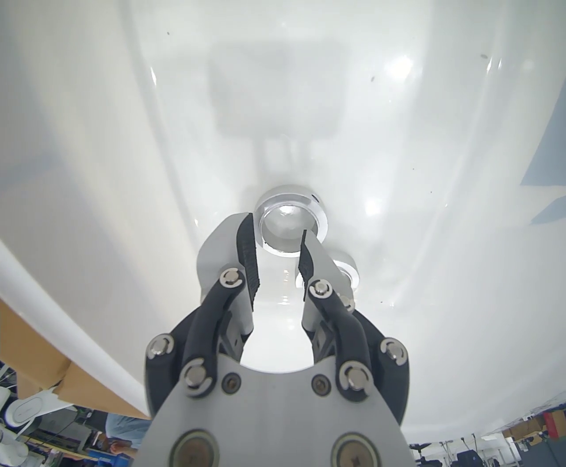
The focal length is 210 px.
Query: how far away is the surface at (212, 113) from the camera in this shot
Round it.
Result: 11 centimeters
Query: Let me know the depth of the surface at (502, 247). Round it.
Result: 15 centimeters
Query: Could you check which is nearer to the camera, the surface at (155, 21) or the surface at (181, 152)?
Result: the surface at (155, 21)
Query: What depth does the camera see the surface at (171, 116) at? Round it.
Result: 11 centimeters
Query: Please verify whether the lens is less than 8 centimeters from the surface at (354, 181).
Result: no
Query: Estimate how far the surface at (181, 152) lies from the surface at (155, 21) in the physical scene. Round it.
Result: 6 centimeters
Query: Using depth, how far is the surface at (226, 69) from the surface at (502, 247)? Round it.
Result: 22 centimeters
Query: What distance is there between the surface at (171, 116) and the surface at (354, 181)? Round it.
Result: 11 centimeters
